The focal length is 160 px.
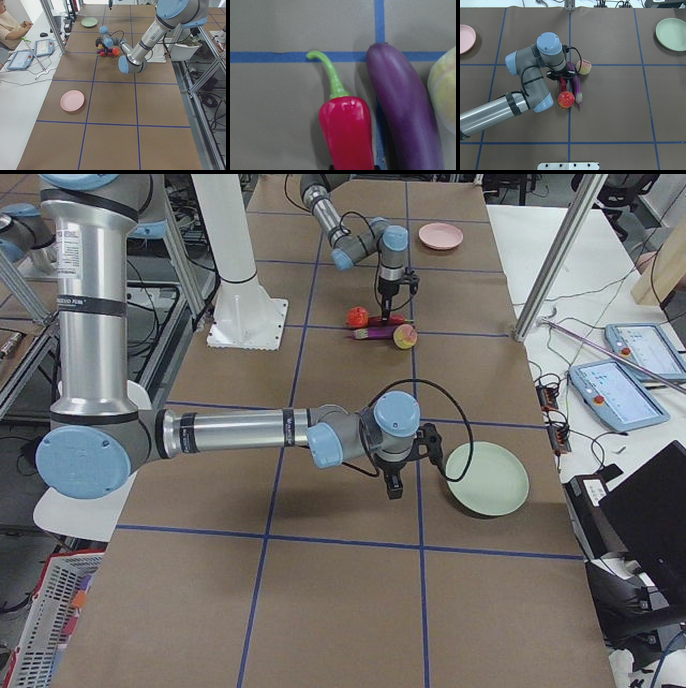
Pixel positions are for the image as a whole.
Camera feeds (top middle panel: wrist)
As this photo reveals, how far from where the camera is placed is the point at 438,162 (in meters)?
0.136

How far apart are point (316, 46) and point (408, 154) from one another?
12.6cm

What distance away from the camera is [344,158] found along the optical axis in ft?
0.427

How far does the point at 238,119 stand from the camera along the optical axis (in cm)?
15.2

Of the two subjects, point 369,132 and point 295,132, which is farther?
point 295,132

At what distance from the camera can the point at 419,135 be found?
0.133 metres

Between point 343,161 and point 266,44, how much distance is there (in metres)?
0.122

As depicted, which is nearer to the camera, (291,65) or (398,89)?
(398,89)

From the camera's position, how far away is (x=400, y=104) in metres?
0.134

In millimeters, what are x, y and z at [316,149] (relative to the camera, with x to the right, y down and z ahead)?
(-26, 63, 162)

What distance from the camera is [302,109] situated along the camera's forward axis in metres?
0.158

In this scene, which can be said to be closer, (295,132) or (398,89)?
(398,89)

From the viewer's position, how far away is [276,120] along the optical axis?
15.6 centimetres

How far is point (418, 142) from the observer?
133 millimetres

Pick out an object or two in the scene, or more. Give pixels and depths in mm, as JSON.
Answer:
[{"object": "chili", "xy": [346, 131], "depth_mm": 129}, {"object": "eggplant", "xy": [403, 106], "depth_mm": 133}]

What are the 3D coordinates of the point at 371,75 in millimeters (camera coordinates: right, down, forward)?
(25, -9, 142)

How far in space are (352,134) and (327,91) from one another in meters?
0.050

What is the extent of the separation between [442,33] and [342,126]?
13.9 centimetres
